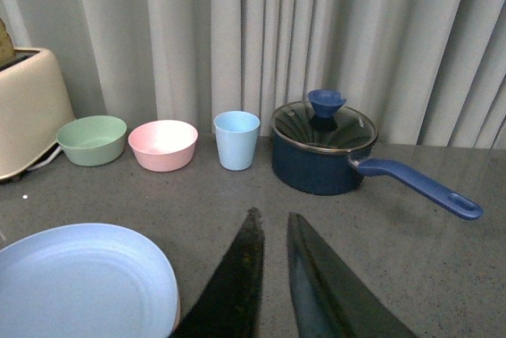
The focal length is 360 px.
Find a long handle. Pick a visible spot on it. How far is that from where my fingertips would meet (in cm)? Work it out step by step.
Where the fingertips would meet: pixel (265, 223), depth: about 10.0 cm
Long handle: pixel (420, 187), depth: about 42.1 cm
Ahead = object depth - fingertip depth = 42.1 - 10.0 = 32.1 cm
Right of the fingertips: about 21.0 cm
Down from the fingertips: about 2.9 cm
Distance = sqrt(ahead^2 + right^2 + down^2) = sqrt(32.1^2 + 21.0^2 + 2.9^2) = 38.5 cm
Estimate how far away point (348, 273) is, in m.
0.07
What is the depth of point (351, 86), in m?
0.65
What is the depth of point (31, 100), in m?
0.59
